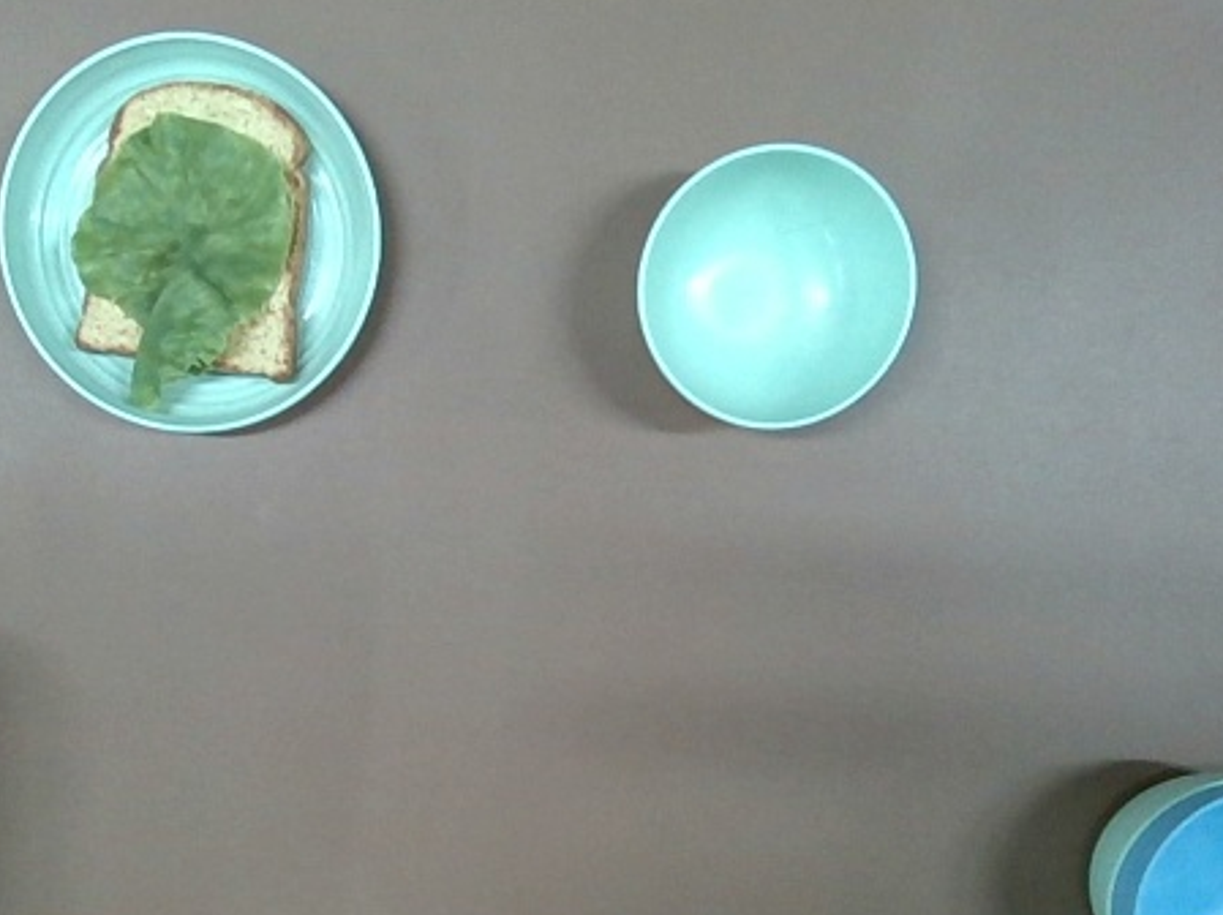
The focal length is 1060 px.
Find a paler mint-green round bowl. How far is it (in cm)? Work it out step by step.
Position in the image: (774, 262)
Opposite edges: (777, 145), (777, 428)
Size in pixels = 428 − 145 = 283 px
Physical size ≈ 13.5 cm
Depth = focal length × physical size / size in pixels = 1060 × 13.5 / 283 = 50.6 cm
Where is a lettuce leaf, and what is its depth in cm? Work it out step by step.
Position in the image: (183, 235)
Opposite edges: (95, 182), (247, 318)
Size in pixels = √((247 − 95)² + (318 − 182)²) = 204 px
Physical size ≈ 10.4 cm
Depth = focal length × physical size / size in pixels = 1060 × 10.4 / 204 = 54.0 cm
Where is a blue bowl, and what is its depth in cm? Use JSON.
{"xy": [1210, 883], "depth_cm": 58.9}
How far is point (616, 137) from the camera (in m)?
0.552
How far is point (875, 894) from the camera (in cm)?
61.6
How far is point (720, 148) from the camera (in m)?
0.551
